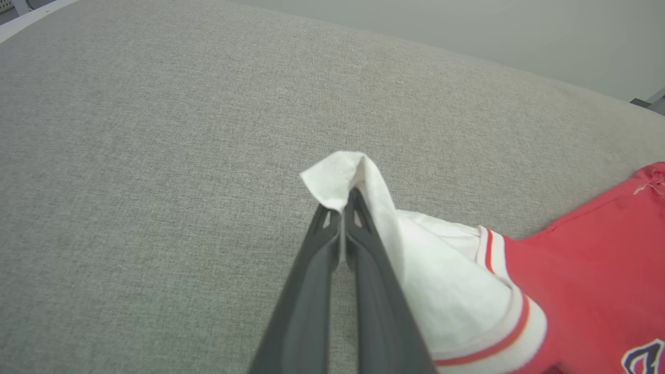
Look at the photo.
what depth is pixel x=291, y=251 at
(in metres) That's 0.155 m.
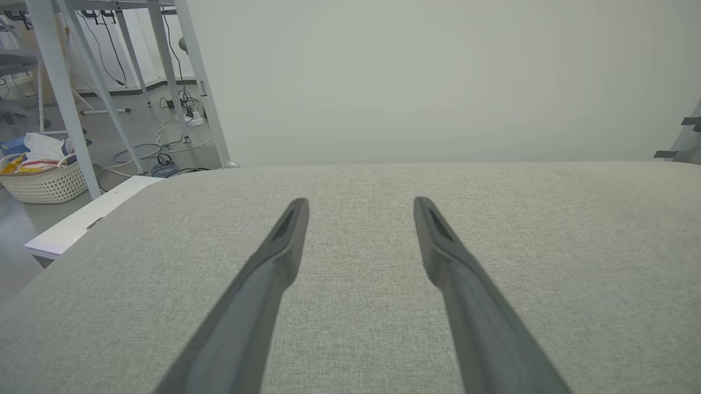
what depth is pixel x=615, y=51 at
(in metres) That's 0.526 m.
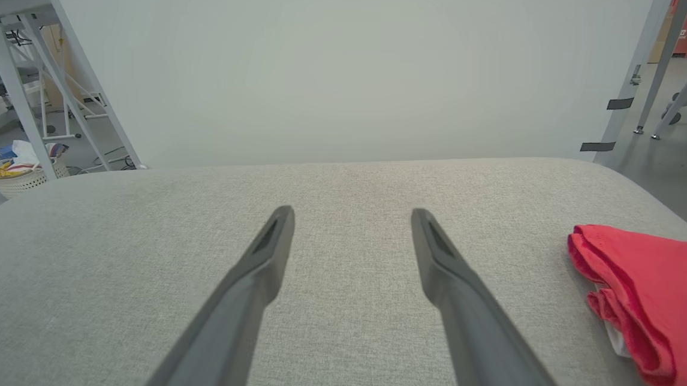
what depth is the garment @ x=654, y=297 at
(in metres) That's 0.197 m.
